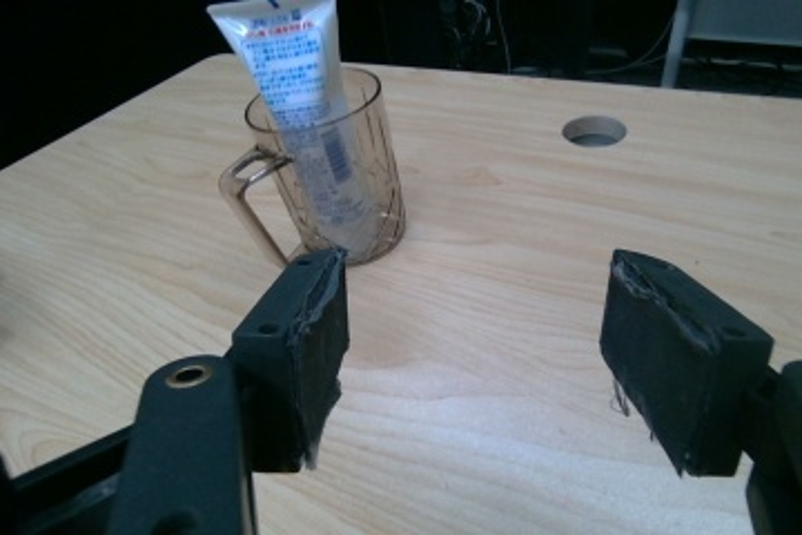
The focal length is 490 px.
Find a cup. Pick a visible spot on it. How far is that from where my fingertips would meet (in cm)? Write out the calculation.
Where the fingertips would meet: pixel (474, 295), depth: about 11.2 cm
Cup: pixel (326, 161), depth: about 25.6 cm
Forward = object depth - fingertip depth = 25.6 - 11.2 = 14.4 cm
Right of the fingertips: about -6.7 cm
Down from the fingertips: about -6.2 cm
Straight-line distance = sqrt(forward^2 + right^2 + down^2) = sqrt(14.4^2 + (-6.7)^2 + (-6.2)^2) = 17.0 cm
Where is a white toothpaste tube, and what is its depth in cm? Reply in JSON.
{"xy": [281, 34], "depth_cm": 23.1}
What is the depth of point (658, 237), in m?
0.293
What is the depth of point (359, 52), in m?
1.676
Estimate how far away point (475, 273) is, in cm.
29.3
